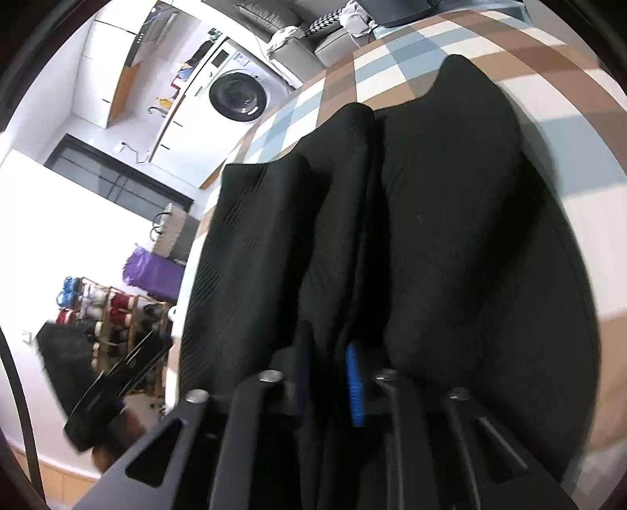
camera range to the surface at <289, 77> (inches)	49.0
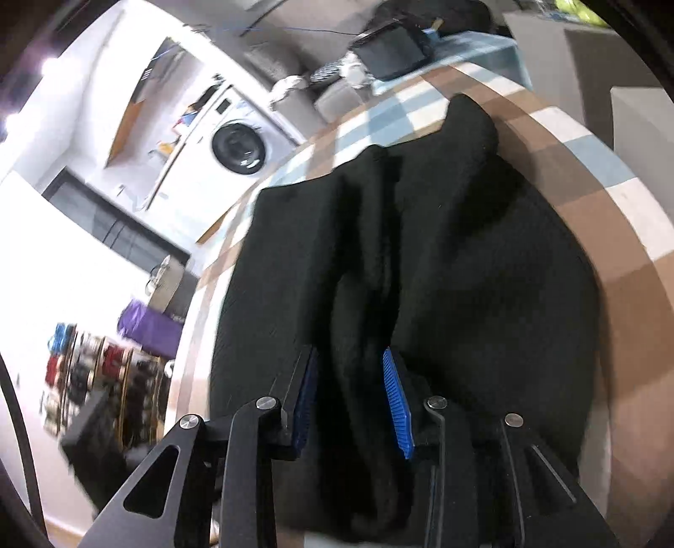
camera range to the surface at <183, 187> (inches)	85.5
